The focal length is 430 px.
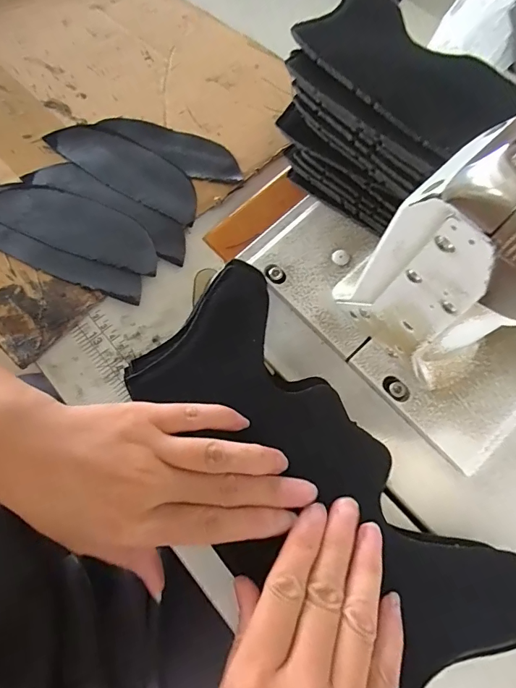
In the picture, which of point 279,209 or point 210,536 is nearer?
point 210,536

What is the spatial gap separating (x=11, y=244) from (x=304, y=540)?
279mm

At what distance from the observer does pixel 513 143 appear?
135 mm

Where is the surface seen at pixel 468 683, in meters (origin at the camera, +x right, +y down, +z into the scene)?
(0.113, 0.182, 0.251)

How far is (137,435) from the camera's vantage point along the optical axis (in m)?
0.22

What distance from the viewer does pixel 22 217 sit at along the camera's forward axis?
31.0 centimetres

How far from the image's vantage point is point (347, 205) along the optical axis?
30.6 centimetres

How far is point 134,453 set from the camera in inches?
8.62

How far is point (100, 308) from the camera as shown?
299 mm

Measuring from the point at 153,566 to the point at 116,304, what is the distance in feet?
0.55

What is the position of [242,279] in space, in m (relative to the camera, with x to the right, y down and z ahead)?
(-0.011, -0.044, 0.286)

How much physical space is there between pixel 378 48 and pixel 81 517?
1.049 feet

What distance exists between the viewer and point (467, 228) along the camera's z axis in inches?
6.01

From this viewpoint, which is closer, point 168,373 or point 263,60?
point 168,373

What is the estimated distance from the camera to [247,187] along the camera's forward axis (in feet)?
1.14

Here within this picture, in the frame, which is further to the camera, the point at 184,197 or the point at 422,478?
the point at 184,197

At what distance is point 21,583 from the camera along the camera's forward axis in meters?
0.32

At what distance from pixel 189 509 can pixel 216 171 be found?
10.12 inches

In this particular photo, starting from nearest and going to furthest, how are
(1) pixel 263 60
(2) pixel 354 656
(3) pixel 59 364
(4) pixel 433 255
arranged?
(4) pixel 433 255 → (2) pixel 354 656 → (3) pixel 59 364 → (1) pixel 263 60

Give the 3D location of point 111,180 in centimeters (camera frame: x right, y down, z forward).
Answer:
(-11.9, -13.3, 33.2)

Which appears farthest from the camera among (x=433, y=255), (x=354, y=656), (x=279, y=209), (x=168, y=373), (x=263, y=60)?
(x=263, y=60)

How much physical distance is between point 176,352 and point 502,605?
0.22m

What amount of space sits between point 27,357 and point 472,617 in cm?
29.6
